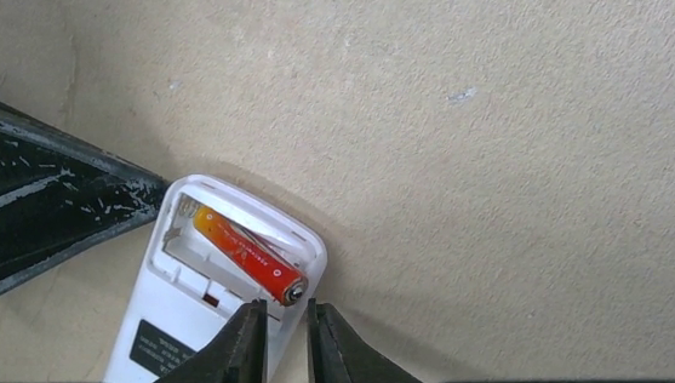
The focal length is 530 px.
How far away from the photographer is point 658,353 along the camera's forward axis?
5.65 inches

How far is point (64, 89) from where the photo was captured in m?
0.182

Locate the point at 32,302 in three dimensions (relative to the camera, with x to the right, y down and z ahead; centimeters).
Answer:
(-12.5, 4.5, 20.4)

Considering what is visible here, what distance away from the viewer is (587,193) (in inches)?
5.60

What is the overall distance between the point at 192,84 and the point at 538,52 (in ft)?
0.335

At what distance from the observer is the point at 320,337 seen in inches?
5.03

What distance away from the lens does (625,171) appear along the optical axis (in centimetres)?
13.9

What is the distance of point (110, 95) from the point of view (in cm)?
17.7

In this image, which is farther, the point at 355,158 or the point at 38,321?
the point at 38,321

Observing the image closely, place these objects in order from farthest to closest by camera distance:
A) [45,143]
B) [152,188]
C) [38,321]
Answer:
1. [38,321]
2. [152,188]
3. [45,143]

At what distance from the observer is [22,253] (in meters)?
0.143

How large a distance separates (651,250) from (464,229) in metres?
0.046

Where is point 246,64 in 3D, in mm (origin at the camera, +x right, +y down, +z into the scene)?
(-28, -39, 162)

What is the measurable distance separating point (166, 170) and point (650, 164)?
0.463 ft

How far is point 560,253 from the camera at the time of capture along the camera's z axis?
0.480 feet

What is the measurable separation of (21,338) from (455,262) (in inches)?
7.13

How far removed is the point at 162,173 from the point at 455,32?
0.103m

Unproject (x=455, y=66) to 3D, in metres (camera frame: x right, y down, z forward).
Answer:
(0.031, -0.034, 0.146)

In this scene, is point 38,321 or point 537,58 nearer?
point 537,58

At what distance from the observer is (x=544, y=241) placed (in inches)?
5.79

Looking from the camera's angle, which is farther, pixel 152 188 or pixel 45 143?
pixel 152 188

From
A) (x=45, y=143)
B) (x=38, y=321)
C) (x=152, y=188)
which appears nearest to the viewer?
(x=45, y=143)
